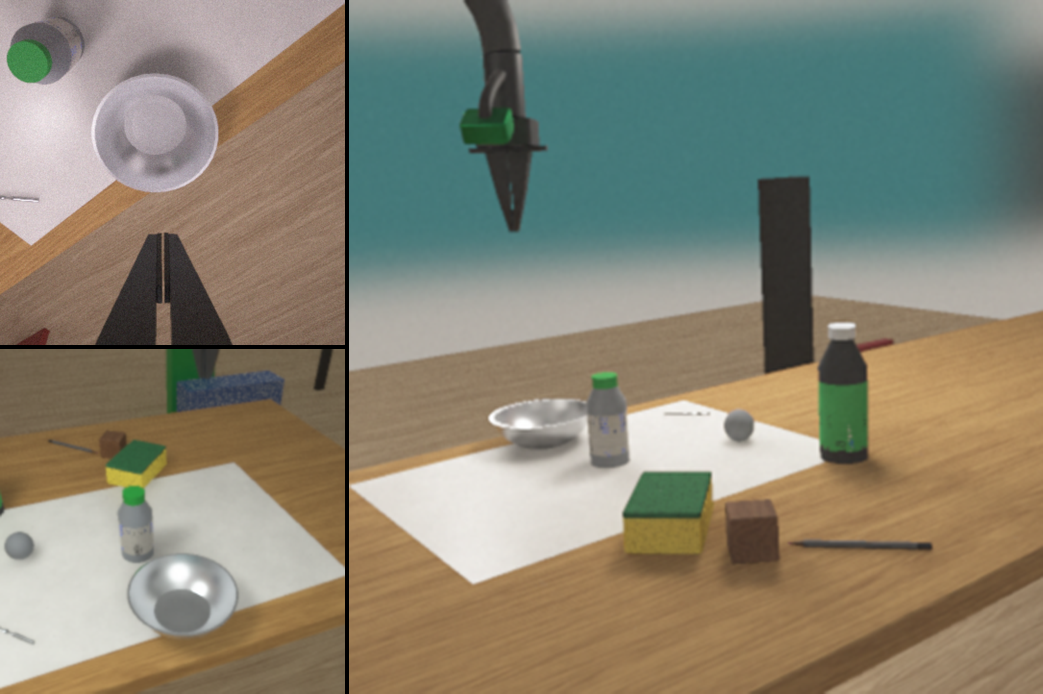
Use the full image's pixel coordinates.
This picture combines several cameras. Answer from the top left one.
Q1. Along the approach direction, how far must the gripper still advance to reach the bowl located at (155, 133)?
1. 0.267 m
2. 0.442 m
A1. 1.

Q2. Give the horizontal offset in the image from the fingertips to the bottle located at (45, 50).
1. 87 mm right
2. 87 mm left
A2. 2.

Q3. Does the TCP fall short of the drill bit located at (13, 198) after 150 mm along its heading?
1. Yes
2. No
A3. 1.

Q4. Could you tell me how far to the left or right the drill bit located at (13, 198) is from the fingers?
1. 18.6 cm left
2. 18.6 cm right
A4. 1.

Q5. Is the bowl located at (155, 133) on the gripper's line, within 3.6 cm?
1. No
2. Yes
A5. 1.

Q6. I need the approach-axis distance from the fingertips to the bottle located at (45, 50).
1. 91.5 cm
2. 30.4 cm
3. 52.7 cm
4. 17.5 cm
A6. 4.

